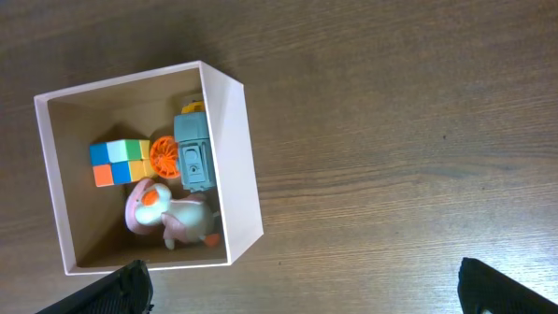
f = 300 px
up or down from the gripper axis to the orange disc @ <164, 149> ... down
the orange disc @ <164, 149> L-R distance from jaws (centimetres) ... 16.0 to the left
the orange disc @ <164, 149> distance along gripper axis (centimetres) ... 26.7
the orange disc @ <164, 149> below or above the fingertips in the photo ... above
